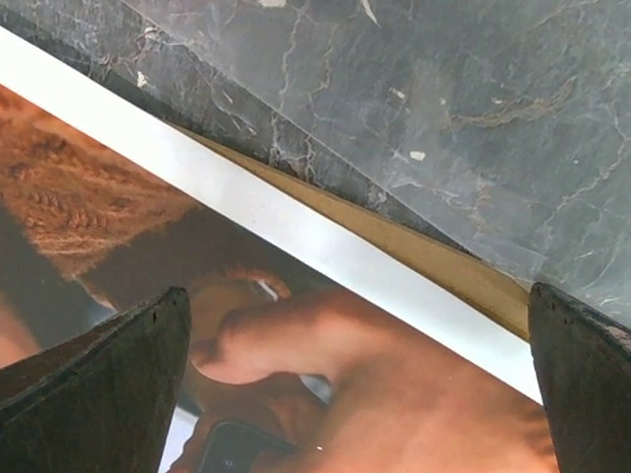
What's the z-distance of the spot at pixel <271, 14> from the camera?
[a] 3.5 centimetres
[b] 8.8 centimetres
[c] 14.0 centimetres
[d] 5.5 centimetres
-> c
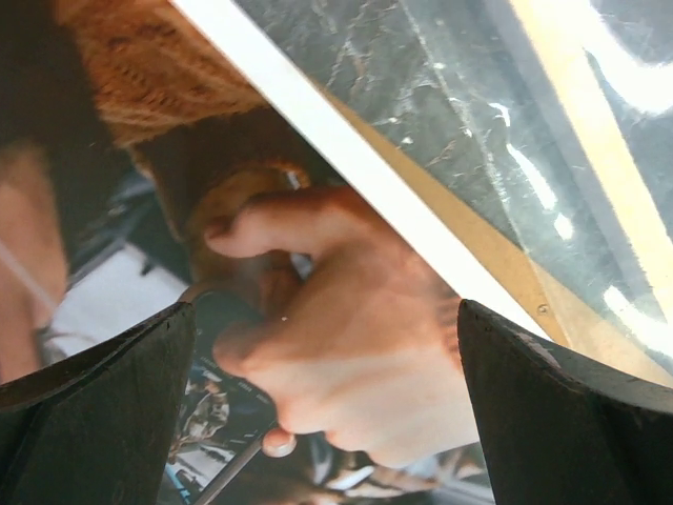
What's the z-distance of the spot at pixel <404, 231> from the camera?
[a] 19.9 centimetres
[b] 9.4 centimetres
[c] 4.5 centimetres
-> a
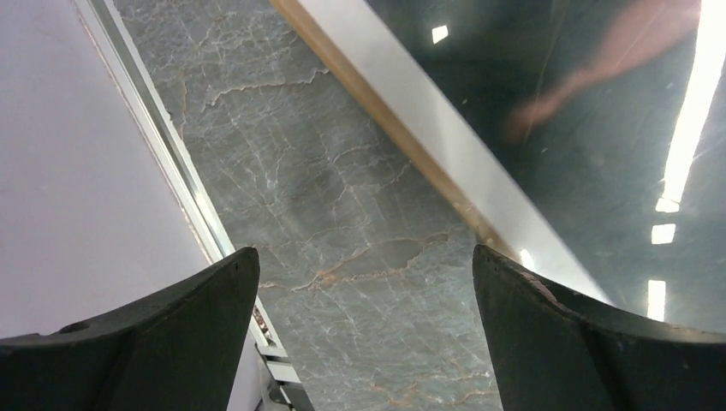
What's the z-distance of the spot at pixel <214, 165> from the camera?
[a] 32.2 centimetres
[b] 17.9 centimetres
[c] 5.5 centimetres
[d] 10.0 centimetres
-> b
